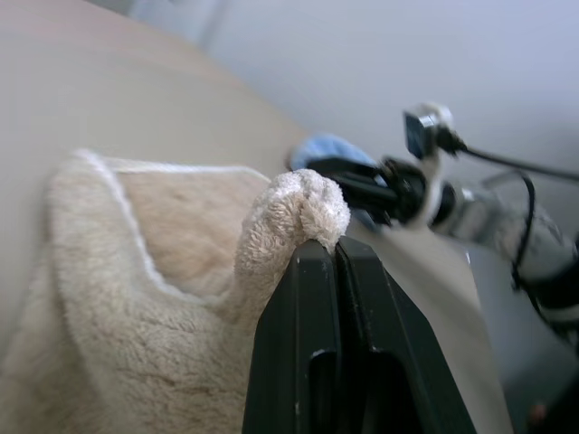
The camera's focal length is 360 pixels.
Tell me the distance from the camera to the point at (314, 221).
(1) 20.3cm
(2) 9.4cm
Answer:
2
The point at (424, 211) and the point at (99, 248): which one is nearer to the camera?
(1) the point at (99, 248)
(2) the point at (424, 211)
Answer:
1
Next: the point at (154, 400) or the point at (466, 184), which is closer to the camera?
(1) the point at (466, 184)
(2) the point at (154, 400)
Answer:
2
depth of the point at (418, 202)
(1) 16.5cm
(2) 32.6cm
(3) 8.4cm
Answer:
2
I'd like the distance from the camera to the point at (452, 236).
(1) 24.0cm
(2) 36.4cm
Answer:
2
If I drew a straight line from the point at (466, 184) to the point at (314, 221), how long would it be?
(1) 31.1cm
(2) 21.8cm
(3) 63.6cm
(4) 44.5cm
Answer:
1
